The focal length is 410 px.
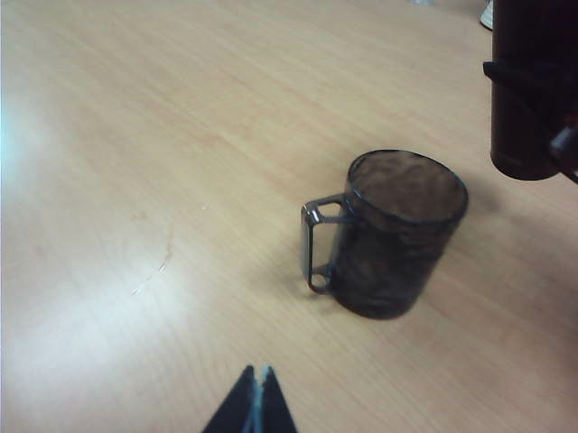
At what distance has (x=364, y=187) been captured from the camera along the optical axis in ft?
0.990

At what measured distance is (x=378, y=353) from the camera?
0.274 metres

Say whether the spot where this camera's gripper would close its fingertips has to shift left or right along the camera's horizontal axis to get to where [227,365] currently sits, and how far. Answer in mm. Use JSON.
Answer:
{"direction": "left", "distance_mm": 34}

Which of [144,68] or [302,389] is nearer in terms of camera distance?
[302,389]

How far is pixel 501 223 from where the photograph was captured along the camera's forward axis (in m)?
0.393

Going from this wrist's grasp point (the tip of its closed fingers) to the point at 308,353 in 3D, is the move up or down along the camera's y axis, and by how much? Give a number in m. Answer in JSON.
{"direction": "down", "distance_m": 0.051}

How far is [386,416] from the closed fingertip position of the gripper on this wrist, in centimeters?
17.9

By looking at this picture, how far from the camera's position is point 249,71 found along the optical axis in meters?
0.580

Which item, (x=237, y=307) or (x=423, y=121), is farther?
(x=423, y=121)

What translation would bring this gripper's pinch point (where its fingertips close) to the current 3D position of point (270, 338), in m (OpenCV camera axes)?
(-0.008, 0.043, 0.177)

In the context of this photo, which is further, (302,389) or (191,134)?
(191,134)

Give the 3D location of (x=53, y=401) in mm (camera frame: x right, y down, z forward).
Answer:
(-135, 103, 228)

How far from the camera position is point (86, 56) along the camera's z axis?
55.3cm

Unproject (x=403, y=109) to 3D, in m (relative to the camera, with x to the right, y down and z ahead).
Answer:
(0.143, -0.145, 0.549)

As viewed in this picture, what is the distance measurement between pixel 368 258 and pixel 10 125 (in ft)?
1.272

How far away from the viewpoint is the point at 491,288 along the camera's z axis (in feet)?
1.082

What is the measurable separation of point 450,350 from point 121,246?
0.252 meters

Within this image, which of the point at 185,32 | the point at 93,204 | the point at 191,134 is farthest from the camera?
the point at 185,32

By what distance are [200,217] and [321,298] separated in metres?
0.126

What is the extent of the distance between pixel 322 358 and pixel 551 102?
0.210 metres

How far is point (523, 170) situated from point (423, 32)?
57.4 centimetres

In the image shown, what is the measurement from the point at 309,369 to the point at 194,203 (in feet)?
0.588

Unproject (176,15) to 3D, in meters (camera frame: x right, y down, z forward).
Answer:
(-0.207, -0.348, 0.710)

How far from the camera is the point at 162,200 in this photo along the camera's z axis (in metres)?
0.360

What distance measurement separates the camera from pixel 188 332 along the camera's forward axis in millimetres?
269

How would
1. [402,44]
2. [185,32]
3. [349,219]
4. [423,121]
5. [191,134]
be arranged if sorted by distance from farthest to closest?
[402,44] → [185,32] → [423,121] → [191,134] → [349,219]

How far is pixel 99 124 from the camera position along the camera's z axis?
436 millimetres
